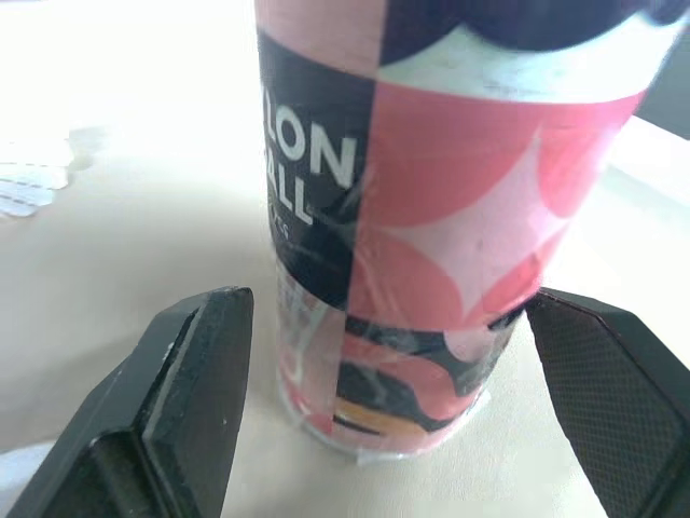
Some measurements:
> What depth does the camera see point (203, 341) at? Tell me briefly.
Relative to the camera, point (203, 341) sits at a depth of 6.9 centimetres.
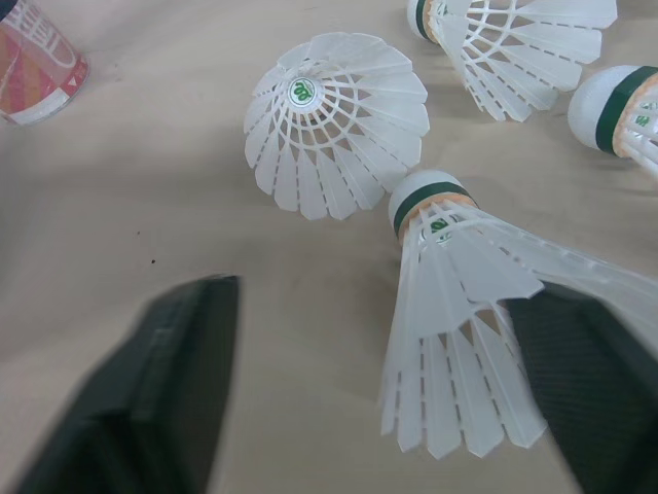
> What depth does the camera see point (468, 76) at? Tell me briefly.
Relative to the camera, point (468, 76) sits at a depth of 16.7 centimetres.
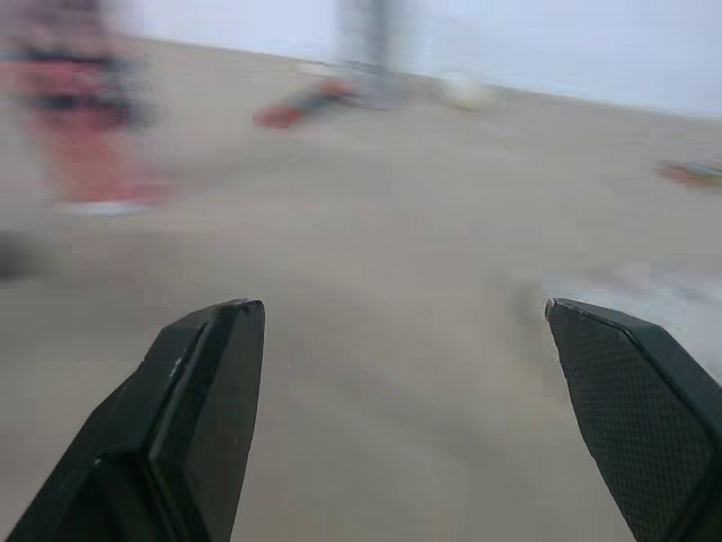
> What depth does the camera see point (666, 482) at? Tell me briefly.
Relative to the camera, point (666, 482) sits at a depth of 6.3 centimetres.
